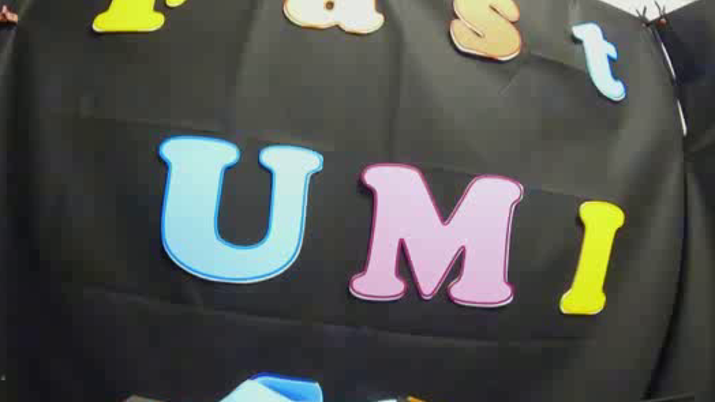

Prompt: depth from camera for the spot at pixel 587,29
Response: ~1156 mm

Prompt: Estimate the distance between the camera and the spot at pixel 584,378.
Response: ~970 mm

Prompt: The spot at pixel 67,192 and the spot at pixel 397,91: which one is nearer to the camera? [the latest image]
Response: the spot at pixel 67,192

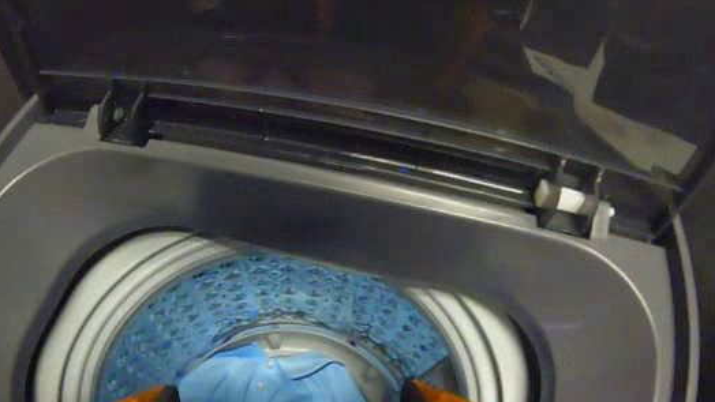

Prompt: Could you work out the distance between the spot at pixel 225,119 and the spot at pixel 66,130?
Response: ~94 mm

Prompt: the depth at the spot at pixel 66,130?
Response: ~203 mm

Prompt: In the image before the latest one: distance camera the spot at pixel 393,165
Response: ~951 mm

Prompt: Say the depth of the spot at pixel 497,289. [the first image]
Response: ~953 mm

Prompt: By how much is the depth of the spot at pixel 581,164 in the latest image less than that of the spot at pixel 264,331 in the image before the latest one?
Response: 634 mm

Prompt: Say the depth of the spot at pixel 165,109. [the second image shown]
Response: ~212 mm

